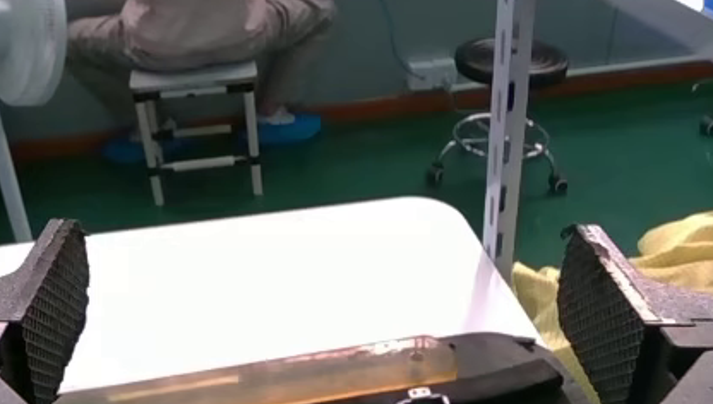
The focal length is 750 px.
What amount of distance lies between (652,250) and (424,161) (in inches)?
70.59

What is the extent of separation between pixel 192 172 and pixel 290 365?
6.671 ft

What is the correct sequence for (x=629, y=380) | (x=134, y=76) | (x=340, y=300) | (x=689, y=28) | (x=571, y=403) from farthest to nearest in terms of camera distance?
(x=134, y=76) → (x=340, y=300) → (x=571, y=403) → (x=689, y=28) → (x=629, y=380)

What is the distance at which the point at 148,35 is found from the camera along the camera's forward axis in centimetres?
207.3

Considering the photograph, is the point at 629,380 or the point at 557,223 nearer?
the point at 629,380

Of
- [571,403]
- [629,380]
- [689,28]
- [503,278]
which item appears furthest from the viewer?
[503,278]

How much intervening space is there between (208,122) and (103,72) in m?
0.364

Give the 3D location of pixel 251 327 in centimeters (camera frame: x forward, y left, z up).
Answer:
(57.2, 8.2, -9.7)

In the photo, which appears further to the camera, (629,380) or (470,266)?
(470,266)

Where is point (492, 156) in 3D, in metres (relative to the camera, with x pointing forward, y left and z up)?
(0.648, -0.113, 0.039)

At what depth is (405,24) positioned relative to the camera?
8.634 feet

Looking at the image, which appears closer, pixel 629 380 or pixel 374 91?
pixel 629 380

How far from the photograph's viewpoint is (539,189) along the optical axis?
2406 mm

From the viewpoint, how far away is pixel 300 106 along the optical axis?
8.858 feet

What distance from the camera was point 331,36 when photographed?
2.595 m

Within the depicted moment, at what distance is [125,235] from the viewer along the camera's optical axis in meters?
0.686

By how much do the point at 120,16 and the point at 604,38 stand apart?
1.784 meters

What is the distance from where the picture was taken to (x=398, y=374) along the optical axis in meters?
0.508

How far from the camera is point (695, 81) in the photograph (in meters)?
3.107

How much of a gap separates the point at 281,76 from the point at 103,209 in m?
0.730

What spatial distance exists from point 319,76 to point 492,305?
7.026 feet

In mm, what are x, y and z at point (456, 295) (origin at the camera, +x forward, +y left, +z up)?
(612, -78, -75)

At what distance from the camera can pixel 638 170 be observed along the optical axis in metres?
2.511
